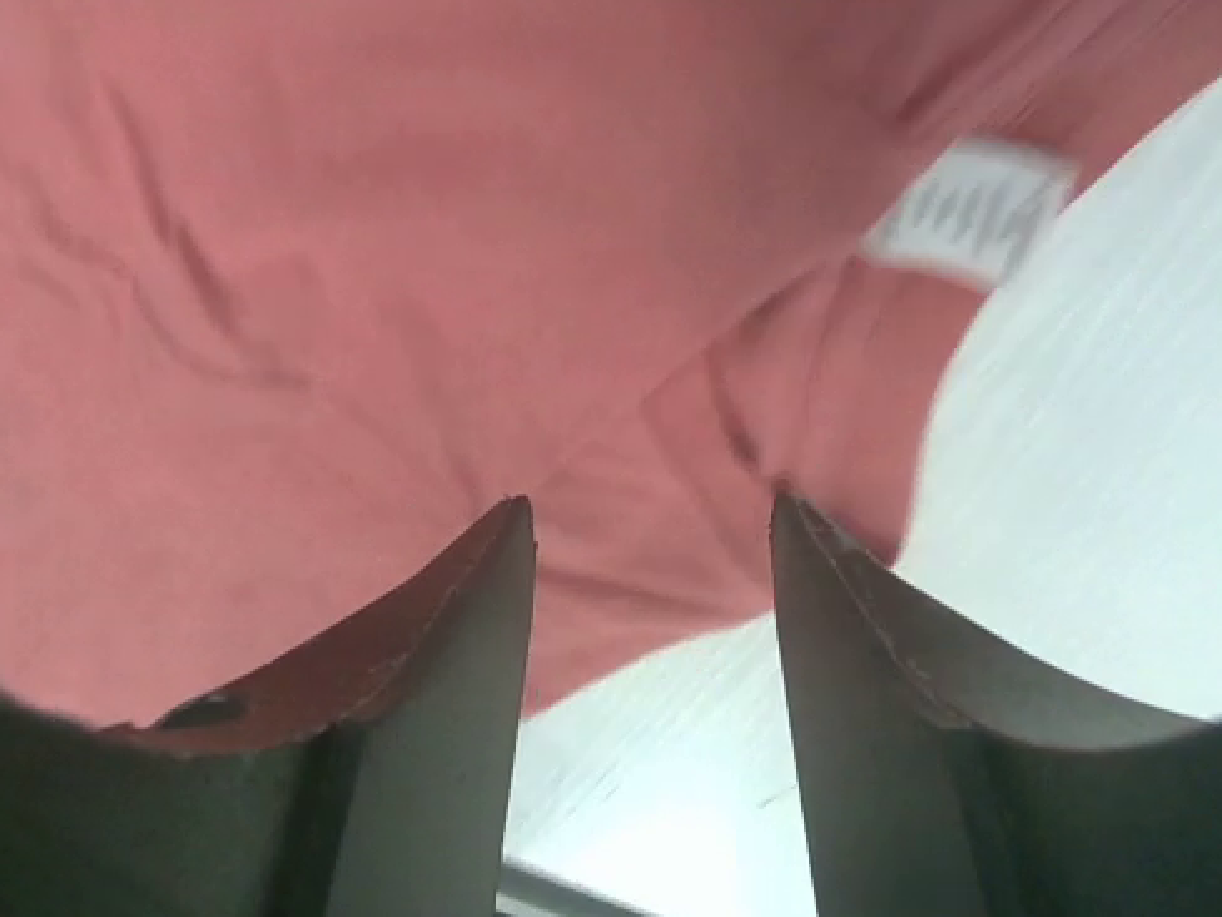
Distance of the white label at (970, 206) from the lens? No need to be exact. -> About 0.18 m.
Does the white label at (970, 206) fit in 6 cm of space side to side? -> Yes.
